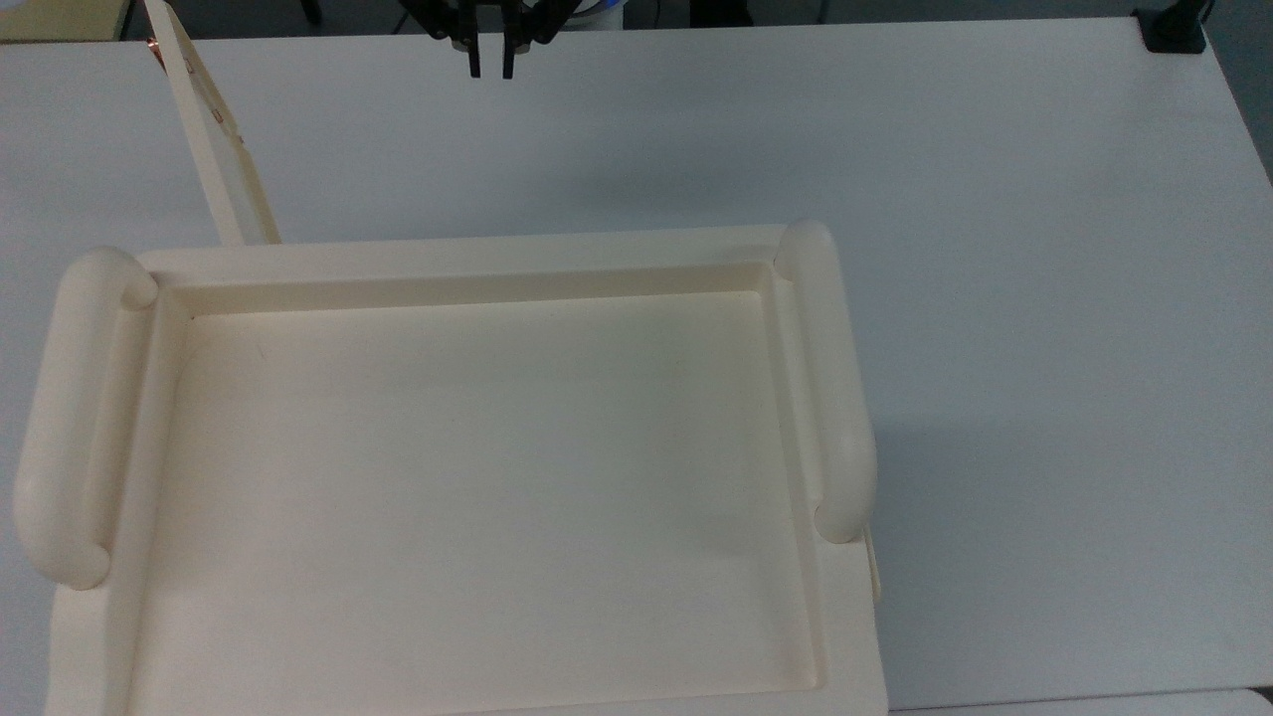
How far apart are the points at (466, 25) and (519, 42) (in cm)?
4.0
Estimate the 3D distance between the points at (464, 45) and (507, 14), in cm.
5.5
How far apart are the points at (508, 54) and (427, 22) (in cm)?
6.4
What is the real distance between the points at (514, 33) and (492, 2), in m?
0.03
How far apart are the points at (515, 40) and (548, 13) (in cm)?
3.6
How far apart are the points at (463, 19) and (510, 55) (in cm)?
5.2
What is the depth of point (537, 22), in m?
0.64
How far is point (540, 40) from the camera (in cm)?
64.3
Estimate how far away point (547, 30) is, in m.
0.64
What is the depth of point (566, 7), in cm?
61.7
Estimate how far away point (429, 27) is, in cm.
62.7
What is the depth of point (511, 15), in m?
0.61
